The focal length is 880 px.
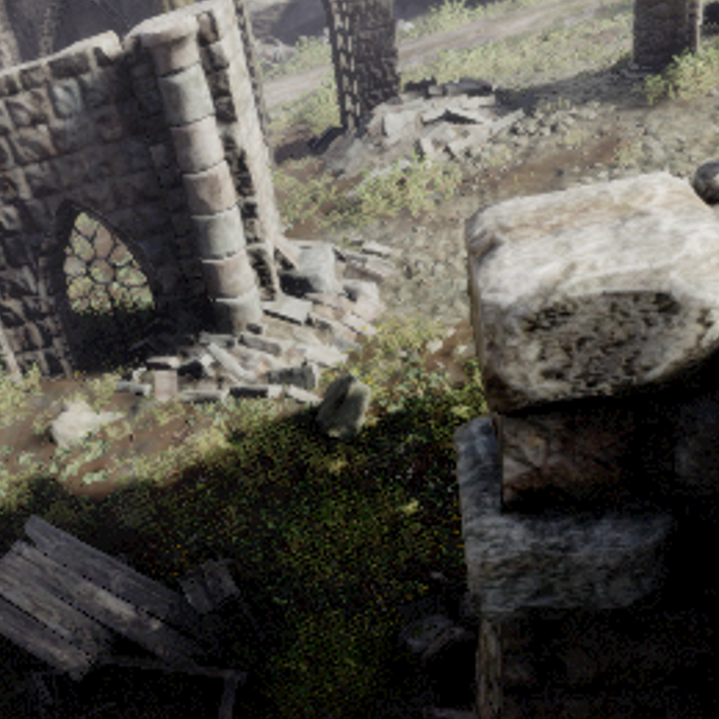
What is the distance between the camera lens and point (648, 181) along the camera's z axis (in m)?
3.39

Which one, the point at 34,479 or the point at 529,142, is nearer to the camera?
the point at 34,479

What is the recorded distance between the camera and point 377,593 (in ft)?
31.8

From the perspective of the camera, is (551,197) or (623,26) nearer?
(551,197)

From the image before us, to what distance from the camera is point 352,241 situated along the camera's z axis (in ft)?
51.8

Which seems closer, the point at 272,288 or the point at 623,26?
the point at 272,288

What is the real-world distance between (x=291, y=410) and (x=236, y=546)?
2.59 m

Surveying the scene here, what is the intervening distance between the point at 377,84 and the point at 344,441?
9353mm

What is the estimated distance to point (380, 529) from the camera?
9864mm

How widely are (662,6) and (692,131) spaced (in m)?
2.79

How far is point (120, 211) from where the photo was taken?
43.8 ft

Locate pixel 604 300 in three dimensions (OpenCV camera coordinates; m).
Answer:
(0.67, -0.14, 2.84)

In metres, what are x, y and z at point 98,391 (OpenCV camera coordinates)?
(-4.20, 0.49, 13.92)

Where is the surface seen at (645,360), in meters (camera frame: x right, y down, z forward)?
(0.82, 0.03, 2.94)

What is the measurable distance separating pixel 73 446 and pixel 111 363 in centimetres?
215

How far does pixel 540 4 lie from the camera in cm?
2659

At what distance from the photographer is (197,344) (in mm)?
13832

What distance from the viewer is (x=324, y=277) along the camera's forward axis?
1375cm

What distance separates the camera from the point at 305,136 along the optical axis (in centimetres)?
2086

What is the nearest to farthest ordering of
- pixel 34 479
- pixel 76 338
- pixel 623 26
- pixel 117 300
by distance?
pixel 34 479, pixel 76 338, pixel 117 300, pixel 623 26

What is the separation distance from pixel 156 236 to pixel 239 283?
4.96 ft

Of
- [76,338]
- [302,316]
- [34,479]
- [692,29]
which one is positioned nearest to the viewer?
[34,479]

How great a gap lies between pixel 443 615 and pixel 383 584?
87cm
